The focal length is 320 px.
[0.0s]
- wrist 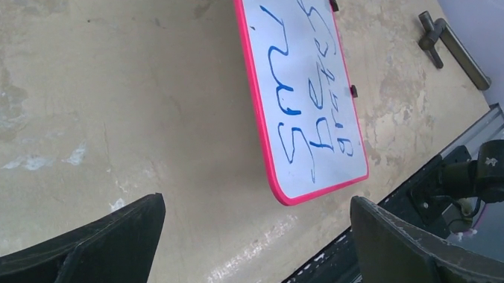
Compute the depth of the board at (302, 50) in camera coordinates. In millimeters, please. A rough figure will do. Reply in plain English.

From the viewpoint of this photo, the board at (302, 50) is 340 millimetres away.

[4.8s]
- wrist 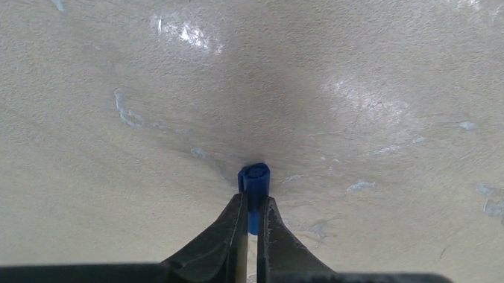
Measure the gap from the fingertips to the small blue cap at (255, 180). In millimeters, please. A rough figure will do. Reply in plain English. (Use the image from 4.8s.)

The distance separating the small blue cap at (255, 180) from the fingertips is 12 millimetres.

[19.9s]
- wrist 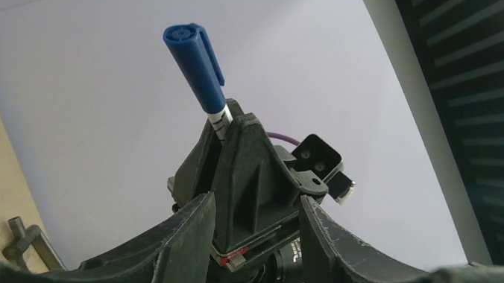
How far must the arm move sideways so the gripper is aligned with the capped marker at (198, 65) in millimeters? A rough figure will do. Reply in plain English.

Centering the tool tip on the capped marker at (198, 65) calls for a sideways translation of 18 millimetres left.

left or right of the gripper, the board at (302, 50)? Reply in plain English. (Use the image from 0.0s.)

Relative to my fingers, the board at (302, 50) is on my right.

